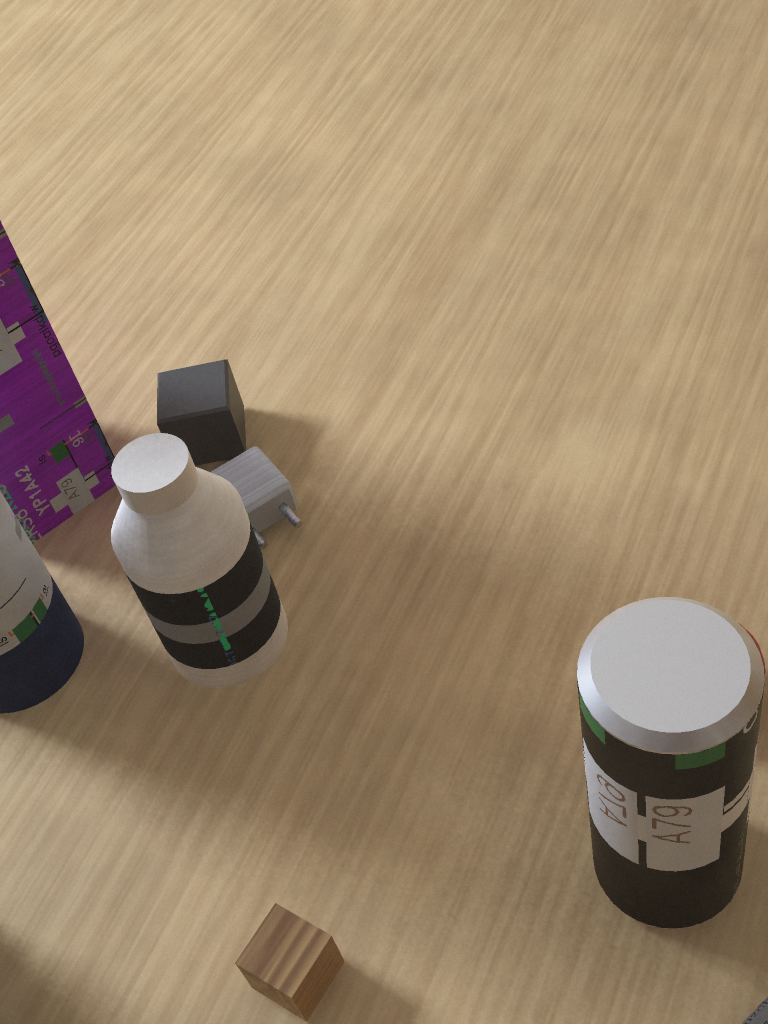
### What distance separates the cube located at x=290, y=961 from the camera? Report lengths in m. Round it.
0.44

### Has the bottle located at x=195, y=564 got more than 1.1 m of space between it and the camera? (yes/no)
no

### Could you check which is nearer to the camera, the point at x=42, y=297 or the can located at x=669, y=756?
can located at x=669, y=756

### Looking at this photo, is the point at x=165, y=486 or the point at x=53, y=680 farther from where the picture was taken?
point at x=53, y=680

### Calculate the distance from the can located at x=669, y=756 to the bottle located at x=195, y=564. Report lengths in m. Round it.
0.21

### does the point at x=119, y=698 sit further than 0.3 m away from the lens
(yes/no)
yes

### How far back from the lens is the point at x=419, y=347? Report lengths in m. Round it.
0.67

